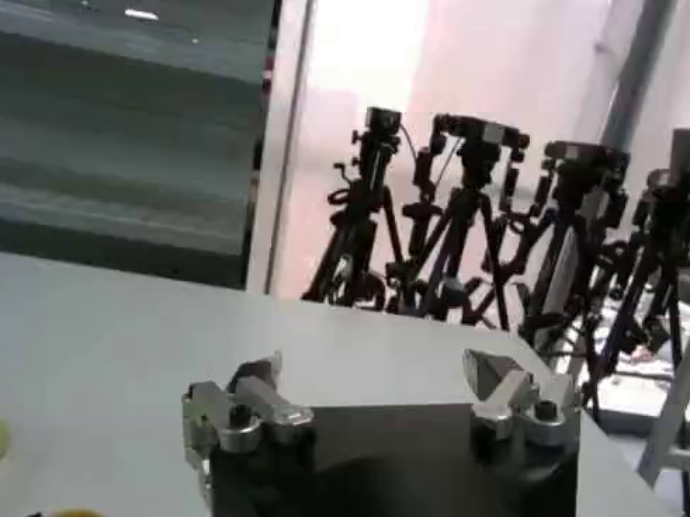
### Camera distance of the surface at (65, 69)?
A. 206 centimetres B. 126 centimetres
B

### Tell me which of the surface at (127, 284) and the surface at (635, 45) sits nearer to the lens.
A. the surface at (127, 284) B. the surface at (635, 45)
A

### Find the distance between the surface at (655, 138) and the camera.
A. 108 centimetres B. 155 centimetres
B

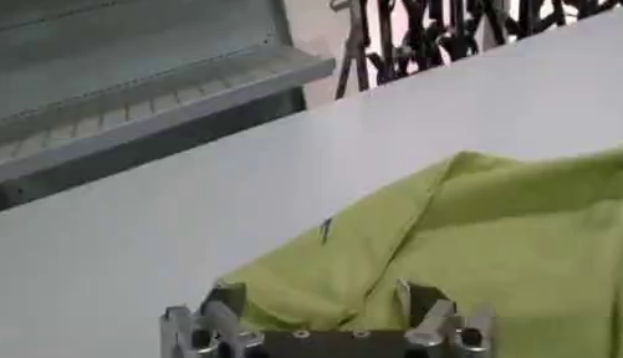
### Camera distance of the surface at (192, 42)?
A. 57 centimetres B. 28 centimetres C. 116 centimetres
C

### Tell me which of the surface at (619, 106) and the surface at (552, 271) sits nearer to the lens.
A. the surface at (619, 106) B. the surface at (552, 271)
B

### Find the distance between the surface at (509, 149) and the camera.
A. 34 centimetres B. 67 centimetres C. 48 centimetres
A

